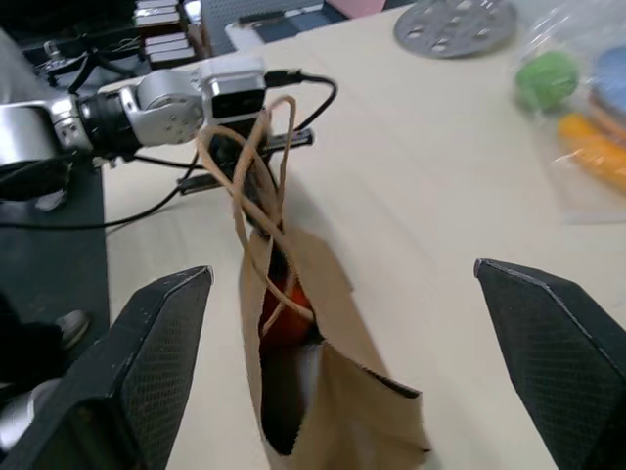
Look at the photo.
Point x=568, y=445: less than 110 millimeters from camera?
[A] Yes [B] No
[A]
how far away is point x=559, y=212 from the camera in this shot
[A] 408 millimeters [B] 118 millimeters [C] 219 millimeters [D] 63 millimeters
[A]
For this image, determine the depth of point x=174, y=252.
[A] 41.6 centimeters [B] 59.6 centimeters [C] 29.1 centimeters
[A]
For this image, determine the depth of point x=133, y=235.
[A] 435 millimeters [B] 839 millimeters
[A]
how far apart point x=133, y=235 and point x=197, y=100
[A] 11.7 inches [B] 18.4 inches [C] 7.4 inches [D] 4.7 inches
[C]
